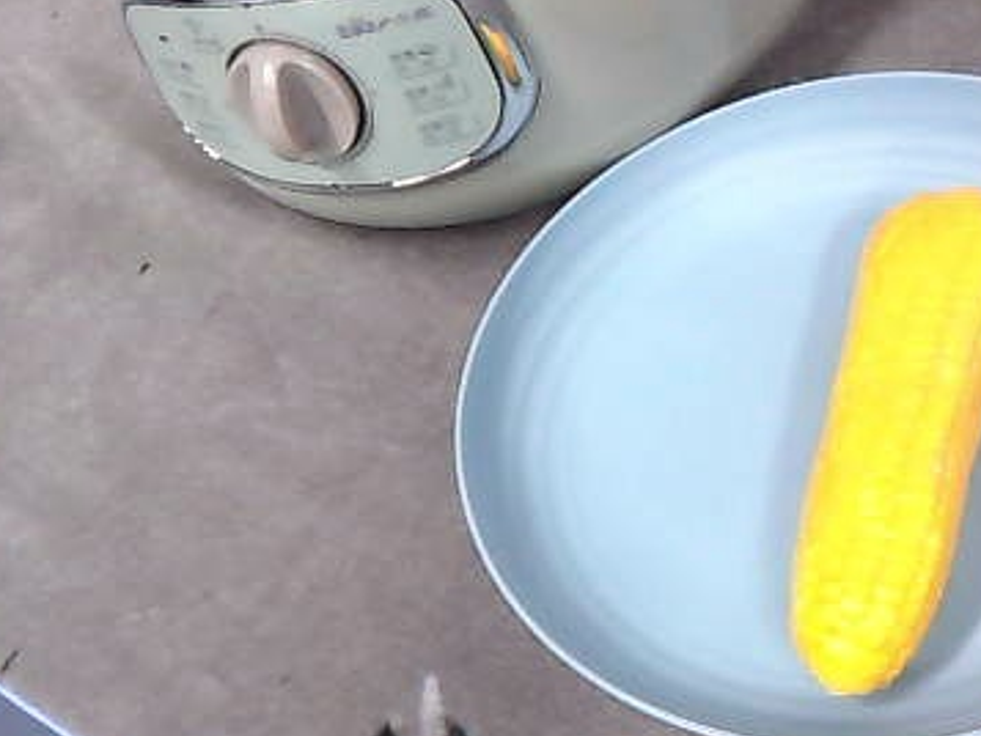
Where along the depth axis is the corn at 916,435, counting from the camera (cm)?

around 29 cm

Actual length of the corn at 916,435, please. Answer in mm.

around 130 mm

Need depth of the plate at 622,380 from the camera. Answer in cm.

around 36 cm

